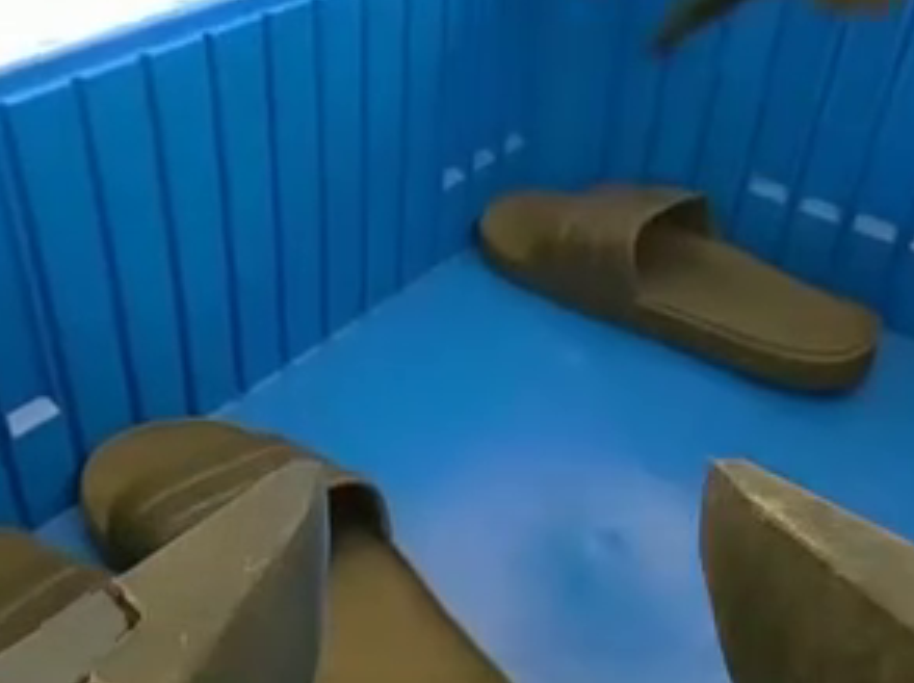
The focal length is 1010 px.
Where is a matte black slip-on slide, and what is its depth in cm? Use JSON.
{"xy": [616, 251], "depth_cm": 55.1}
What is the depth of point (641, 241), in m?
0.586
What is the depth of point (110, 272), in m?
0.420
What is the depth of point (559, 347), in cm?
56.3
